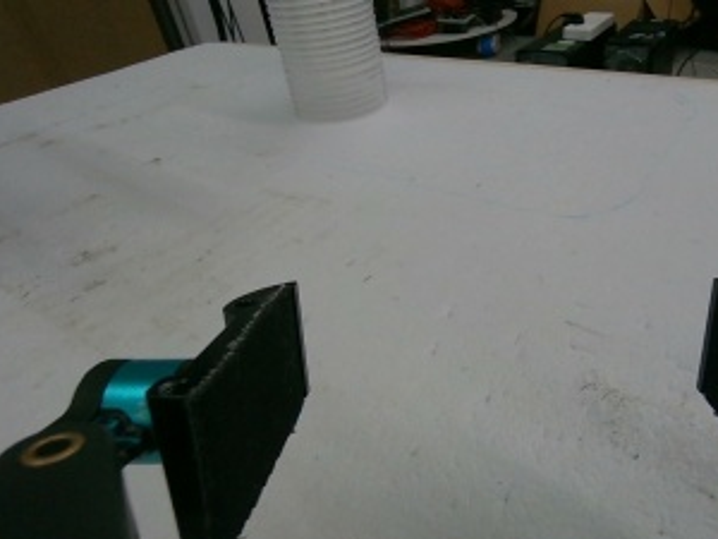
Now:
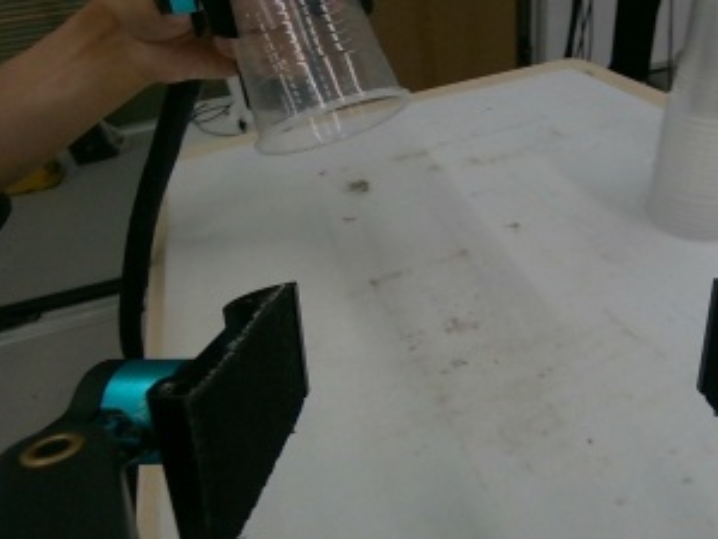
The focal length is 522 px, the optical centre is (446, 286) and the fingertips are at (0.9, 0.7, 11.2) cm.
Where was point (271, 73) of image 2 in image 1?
out of view
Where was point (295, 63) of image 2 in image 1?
out of view
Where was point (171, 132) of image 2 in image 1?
out of view
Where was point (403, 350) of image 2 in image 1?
[11, 301]
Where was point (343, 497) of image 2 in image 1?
out of view
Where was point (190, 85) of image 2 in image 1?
out of view
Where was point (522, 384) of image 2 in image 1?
[179, 273]
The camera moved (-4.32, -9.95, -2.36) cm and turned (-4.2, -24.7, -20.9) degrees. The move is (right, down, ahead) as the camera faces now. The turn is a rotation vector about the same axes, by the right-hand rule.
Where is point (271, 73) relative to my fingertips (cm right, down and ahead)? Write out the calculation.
Same point in image 1: out of view, so can't triangulate
Depth ≈ 18.9 cm
Right of the camera = (x - centre x) × depth / focal length = (271 - 446) × 18.9 / 522 = -6.3 cm
Down from the camera = (y - centre y) × depth / focal length = (73 - 286) × 18.9 / 522 = -7.7 cm
From the fingertips = (right, down, depth) - fingertips = (-6.3, -7.7, 18.9) - (0.9, 0.7, 11.2) = (-7.2, -8.4, 7.7) cm
Between the fingers? no
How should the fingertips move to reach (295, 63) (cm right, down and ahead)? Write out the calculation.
Same point in image 1: out of view, so can't triangulate
Depth ≈ 18.6 cm
Right of the camera = (x - centre x) × depth / focal length = (295 - 446) × 18.6 / 522 = -5.4 cm
Down from the camera = (y - centre y) × depth / focal length = (63 - 286) × 18.6 / 522 = -7.9 cm
From the fingertips = (right, down, depth) - fingertips = (-5.4, -7.9, 18.6) - (0.9, 0.7, 11.2) = (-6.3, -8.6, 7.4) cm
Between the fingers? no
